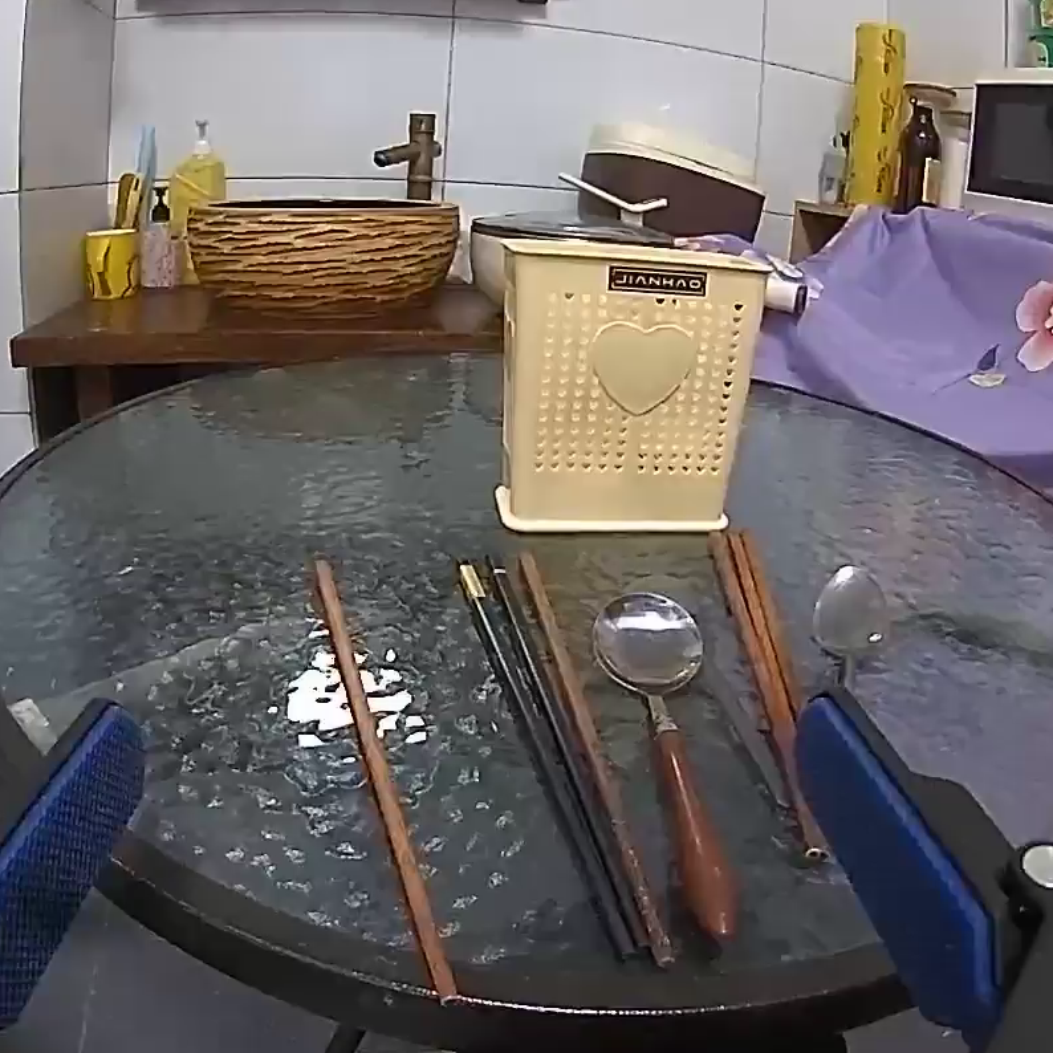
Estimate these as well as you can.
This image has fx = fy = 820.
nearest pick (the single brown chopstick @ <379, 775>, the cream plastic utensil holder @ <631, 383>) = single brown chopstick
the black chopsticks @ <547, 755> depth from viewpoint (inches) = 11
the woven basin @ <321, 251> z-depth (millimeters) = 963
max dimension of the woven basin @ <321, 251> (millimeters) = 356
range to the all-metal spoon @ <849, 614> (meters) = 0.35
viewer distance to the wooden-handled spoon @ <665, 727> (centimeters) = 28
